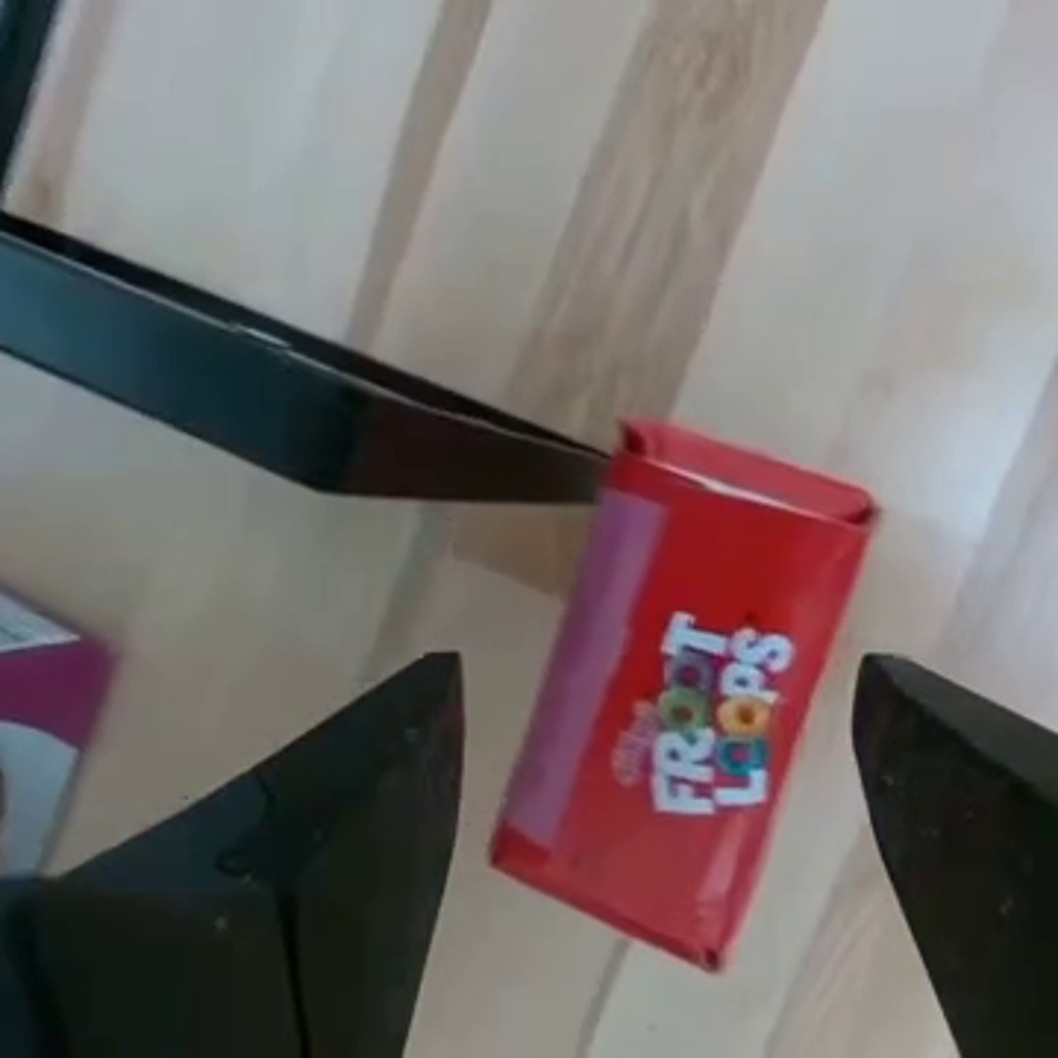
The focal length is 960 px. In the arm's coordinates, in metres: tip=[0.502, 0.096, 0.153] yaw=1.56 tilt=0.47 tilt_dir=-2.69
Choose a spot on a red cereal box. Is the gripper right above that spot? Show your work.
Red cereal box: pixel (689, 706)
Spot straight below the gripper: (690, 674)
Gap right in the image ≈ 0.000 m
Gap up in the image ≈ -0.004 m
Image right, in the arm's axes = (cos(yaw), sin(yaw)) = (cos(1.56), sin(1.56)) = (0.011, 1.000)
Image up, in the arm's axes = (-sin(yaw), cos(yaw)) = (-1.000, 0.011)
Move = gap right × image right + gap up × image up = 0.000 × (0.011, 1.000) + (-0.004) × (-1.000, 0.011) = (0.004, 0.000) m
Goal = tip + move = (0.502, 0.096) + (0.004, 0.000) = (0.506, 0.096) m
Distance to move = √(0.004² + 0.000²) = 0.004 m
Lined up (within 0.02 m)? 0.004 < 0.02, so yes
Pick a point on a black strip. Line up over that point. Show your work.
Black strip: pixel (66, 324)
Spot straight below the gripper: (690, 674)
Gap right in the image ≈ -0.061 m
Gap up in the image ≈ 0.040 m
Image right, in the arm's axes = (cos(yaw), sin(yaw)) = (cos(1.56), sin(1.56)) = (0.011, 1.000)
Image up, in the arm's axes = (-sin(yaw), cos(yaw)) = (-1.000, 0.011)
Move = gap right × image right + gap up × image up = -0.061 × (0.011, 1.000) + 0.040 × (-1.000, 0.011) = (-0.041, -0.061) m
Goal = tip + move = (0.502, 0.096) + (-0.041, -0.061) = (0.461, 0.035) m
Distance to move = √((-0.041)² + (-0.061)²) = 0.073 m
Lined up before the move (within 0.02 m)? 0.073 ≥ 0.02, so no
